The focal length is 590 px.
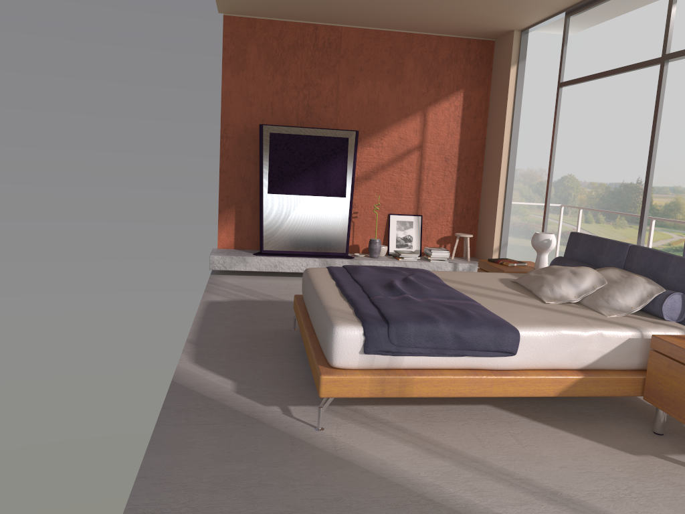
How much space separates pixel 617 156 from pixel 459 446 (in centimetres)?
2177

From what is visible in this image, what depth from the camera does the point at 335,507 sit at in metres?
2.48

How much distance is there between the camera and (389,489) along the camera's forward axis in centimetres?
264

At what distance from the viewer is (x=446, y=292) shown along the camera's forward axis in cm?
409

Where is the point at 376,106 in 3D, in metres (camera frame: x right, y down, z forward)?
(0.44, -1.95, 7.66)

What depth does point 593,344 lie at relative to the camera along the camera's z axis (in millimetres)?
3431

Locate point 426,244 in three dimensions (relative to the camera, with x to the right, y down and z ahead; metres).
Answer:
(1.14, -0.17, 8.06)

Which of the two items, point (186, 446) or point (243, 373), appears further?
point (243, 373)

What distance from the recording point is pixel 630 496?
270cm

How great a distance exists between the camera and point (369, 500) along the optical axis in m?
2.55

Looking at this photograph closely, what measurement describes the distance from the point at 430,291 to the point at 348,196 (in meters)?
3.51

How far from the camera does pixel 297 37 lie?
7385 mm

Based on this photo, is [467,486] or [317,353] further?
[317,353]

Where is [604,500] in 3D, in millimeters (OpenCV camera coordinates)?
(1172, 1088, 2654)

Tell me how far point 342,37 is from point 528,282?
14.6 feet

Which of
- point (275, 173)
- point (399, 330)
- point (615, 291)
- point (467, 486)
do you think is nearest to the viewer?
point (467, 486)

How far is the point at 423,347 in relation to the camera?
3.24 m

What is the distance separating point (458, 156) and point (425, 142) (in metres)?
0.49

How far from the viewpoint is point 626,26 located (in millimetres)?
21467

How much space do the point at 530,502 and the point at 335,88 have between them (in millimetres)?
5980

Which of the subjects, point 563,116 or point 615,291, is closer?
point 615,291

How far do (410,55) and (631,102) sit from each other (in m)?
17.3

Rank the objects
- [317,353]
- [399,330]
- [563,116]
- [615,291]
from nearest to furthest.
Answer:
1. [399,330]
2. [317,353]
3. [615,291]
4. [563,116]
